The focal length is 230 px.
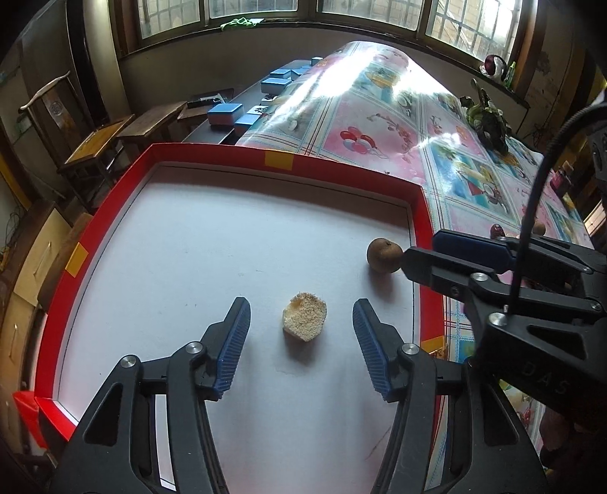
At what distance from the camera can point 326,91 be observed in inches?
10.48

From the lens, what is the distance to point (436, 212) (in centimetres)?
20.9

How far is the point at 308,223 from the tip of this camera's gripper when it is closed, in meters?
0.07

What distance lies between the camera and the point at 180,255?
0.15m

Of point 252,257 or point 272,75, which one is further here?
point 272,75

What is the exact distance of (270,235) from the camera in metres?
0.17

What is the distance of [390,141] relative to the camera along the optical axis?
26.3 cm

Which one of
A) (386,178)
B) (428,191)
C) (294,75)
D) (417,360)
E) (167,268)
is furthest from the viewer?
(294,75)

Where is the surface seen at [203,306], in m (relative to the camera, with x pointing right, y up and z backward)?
(-0.062, -0.037, -0.137)

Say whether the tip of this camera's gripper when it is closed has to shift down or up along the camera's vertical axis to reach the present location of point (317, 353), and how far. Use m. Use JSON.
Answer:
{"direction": "down", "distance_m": 0.027}

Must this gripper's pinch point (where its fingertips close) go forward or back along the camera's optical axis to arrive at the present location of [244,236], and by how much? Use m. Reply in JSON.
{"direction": "forward", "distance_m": 0.037}

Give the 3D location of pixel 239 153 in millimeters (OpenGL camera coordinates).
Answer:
(-54, 82, -187)

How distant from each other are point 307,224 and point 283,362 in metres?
0.10

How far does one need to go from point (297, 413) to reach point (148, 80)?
1.87 meters

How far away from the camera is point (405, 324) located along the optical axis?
0.14m

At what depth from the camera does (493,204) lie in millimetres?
228

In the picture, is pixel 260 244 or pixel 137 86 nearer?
pixel 260 244

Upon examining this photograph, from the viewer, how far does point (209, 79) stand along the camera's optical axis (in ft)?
3.52

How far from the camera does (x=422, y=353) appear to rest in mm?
72

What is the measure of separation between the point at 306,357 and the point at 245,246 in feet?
0.28

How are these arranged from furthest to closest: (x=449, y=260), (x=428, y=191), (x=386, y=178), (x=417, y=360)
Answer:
(x=428, y=191)
(x=386, y=178)
(x=449, y=260)
(x=417, y=360)

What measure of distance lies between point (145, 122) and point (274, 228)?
121.1 cm

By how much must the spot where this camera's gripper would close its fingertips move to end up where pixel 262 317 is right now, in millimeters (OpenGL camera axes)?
(-23, -7, -6)

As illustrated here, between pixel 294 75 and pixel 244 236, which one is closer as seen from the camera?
pixel 244 236

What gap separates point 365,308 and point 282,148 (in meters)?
0.18

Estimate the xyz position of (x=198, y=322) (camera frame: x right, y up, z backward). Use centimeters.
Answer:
(-6.4, -4.6, -13.1)

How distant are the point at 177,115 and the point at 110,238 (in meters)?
1.15
